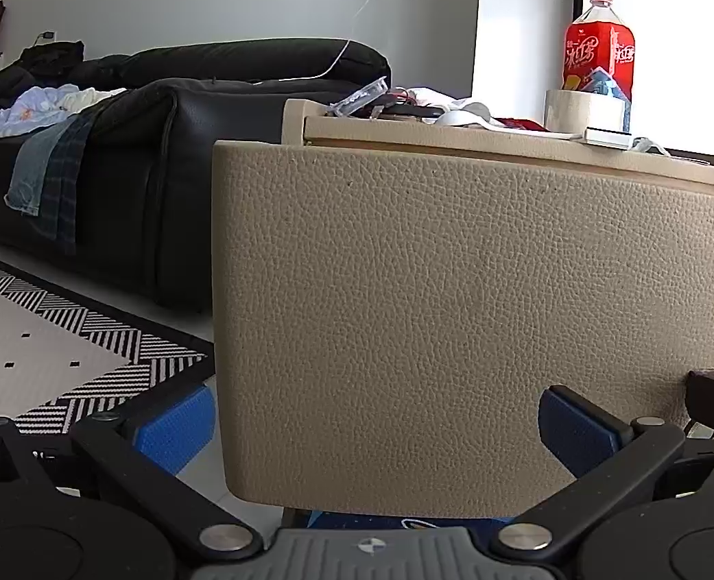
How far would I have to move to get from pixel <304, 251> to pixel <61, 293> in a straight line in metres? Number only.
1.201
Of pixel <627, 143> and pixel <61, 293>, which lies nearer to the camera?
pixel <627, 143>
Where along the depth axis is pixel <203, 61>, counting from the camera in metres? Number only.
1.775
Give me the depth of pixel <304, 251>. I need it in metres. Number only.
0.174
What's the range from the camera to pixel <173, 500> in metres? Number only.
0.072
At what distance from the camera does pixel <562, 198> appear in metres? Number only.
0.163
